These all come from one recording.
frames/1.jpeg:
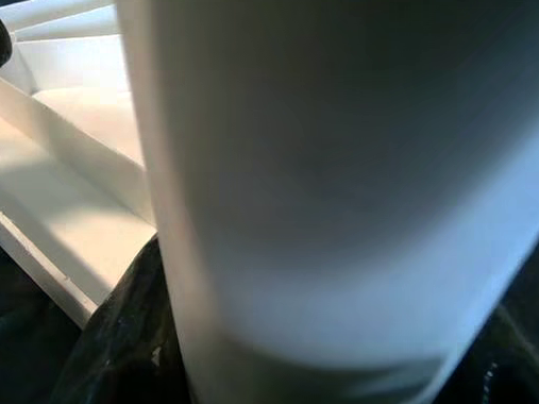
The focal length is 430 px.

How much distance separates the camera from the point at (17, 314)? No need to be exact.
154 mm
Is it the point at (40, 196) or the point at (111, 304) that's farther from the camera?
the point at (40, 196)
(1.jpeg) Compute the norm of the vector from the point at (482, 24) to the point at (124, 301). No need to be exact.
61 mm
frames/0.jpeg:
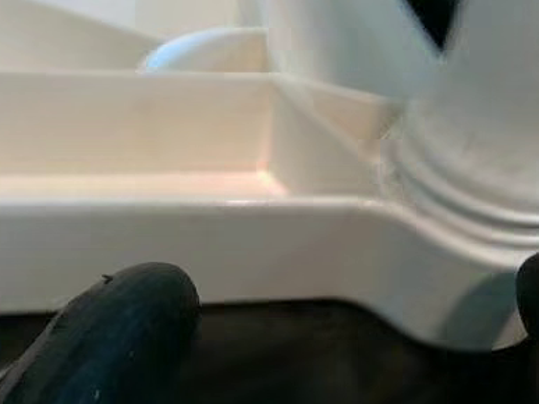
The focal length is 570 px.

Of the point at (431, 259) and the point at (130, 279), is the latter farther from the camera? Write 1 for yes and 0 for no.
0
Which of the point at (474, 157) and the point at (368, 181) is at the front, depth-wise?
the point at (474, 157)
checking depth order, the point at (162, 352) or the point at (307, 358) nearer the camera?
the point at (162, 352)
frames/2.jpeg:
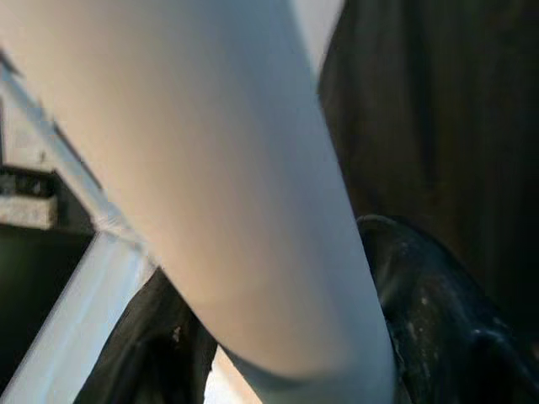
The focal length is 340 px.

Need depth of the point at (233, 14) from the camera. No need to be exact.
49 mm
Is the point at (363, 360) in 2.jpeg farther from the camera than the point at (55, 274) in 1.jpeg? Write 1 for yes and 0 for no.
0
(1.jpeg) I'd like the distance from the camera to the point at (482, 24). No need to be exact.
48 mm
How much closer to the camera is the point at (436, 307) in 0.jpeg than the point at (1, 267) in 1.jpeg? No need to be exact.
45 mm
